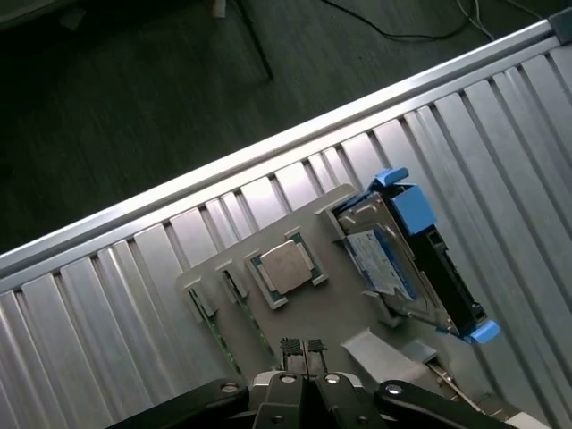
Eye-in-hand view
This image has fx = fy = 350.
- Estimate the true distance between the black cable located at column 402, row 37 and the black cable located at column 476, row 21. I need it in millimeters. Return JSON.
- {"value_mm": 317}
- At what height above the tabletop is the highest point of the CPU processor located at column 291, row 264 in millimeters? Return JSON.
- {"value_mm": 24}
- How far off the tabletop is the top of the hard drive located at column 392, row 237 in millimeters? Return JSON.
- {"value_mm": 166}
